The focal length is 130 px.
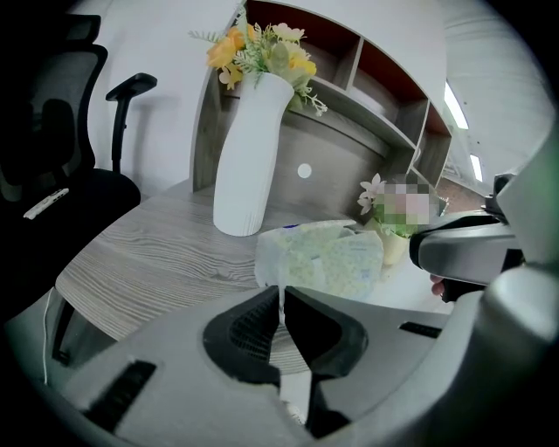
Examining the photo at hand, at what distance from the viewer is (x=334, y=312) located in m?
0.061

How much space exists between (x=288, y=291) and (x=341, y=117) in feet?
1.637

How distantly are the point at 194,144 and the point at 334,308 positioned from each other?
0.361 m

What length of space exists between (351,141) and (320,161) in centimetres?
13.6

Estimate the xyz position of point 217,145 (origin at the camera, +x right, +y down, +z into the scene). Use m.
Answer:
(-0.195, -0.243, 0.360)

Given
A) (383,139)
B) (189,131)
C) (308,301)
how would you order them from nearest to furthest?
(308,301) → (189,131) → (383,139)

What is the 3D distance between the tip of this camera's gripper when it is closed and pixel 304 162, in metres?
0.400

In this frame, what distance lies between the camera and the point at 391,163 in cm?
39.0

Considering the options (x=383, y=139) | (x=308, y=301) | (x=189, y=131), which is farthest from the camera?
(x=383, y=139)

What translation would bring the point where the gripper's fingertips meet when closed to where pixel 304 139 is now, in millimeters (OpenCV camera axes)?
(73, -316, 262)

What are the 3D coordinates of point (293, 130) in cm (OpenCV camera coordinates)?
(4.3, -28.2, 35.6)

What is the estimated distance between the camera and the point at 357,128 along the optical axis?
0.354 m

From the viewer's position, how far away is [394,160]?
37.9 centimetres

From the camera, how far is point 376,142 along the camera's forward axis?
38.3 centimetres

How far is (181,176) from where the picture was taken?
387 mm

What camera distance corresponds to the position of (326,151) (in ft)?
1.299

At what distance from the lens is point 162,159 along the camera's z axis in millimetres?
344

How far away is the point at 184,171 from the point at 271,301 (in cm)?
48.9

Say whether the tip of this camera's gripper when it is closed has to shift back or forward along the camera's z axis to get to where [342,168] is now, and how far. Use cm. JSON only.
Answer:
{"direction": "forward", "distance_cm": 31.9}

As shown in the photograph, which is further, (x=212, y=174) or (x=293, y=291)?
(x=212, y=174)

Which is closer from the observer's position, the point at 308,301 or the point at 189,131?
the point at 308,301

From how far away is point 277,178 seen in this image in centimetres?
43.1

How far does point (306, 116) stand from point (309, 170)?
0.572 feet

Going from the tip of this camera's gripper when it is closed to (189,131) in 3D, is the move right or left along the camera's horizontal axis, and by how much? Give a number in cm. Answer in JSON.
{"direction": "left", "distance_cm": 28.8}

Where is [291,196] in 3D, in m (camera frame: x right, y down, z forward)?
(0.045, -0.092, 0.468)

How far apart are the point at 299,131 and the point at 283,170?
0.442ft
